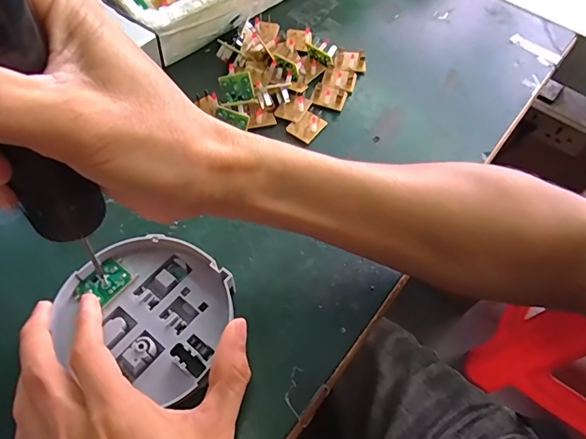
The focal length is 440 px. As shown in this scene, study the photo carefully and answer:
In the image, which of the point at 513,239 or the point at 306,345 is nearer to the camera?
the point at 513,239

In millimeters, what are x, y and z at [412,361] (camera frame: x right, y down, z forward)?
(139, 167, 512)

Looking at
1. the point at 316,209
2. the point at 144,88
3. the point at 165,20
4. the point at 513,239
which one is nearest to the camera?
the point at 144,88

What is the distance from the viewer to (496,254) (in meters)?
0.24

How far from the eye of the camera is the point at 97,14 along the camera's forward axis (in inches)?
6.17

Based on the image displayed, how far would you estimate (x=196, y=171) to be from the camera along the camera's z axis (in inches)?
6.75

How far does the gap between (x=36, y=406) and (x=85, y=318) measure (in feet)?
0.16

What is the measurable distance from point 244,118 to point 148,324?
0.587ft

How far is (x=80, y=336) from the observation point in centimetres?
23.6

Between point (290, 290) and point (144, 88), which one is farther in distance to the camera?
point (290, 290)

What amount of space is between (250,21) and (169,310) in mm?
295

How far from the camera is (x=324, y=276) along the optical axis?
1.008ft

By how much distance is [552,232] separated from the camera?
242mm

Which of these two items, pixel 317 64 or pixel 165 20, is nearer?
pixel 165 20

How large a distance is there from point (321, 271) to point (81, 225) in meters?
0.16

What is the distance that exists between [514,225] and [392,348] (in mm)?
325

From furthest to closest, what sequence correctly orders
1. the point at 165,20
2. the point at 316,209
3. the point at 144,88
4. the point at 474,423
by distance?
the point at 474,423
the point at 165,20
the point at 316,209
the point at 144,88

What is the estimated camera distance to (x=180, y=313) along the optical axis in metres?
0.27

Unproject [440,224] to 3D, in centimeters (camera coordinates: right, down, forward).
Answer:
(7.9, 0.3, 23.3)

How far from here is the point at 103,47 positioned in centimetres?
15.2

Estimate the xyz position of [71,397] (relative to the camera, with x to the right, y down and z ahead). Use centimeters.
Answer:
(-11.0, 8.8, 21.6)

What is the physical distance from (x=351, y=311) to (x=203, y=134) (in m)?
0.17

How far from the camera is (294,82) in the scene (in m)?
0.39
